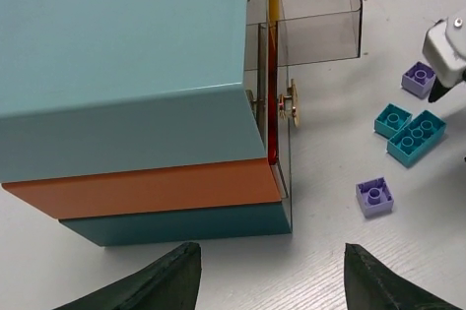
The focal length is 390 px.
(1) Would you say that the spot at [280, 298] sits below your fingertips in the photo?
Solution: Yes
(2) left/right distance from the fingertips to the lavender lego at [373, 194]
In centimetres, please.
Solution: Right by 10.2 centimetres
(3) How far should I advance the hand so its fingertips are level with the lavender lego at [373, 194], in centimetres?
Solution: 19.9 centimetres
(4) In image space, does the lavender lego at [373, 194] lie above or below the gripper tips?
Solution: Above
